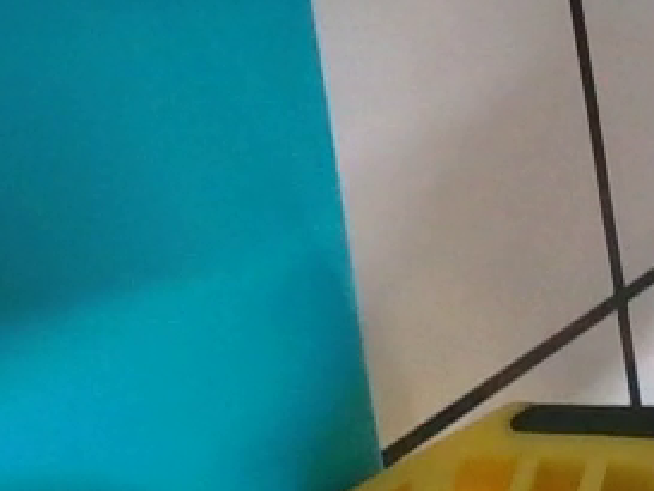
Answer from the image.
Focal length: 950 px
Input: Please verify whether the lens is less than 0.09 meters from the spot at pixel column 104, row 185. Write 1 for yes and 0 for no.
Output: 0
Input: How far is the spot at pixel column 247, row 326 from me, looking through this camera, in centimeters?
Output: 14.5 centimeters
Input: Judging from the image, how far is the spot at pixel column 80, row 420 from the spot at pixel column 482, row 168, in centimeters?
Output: 8.5 centimeters
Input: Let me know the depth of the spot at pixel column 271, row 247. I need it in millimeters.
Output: 146 millimeters
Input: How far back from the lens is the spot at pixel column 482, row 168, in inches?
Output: 6.9 inches
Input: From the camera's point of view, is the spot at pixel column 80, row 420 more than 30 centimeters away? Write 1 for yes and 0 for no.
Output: 0
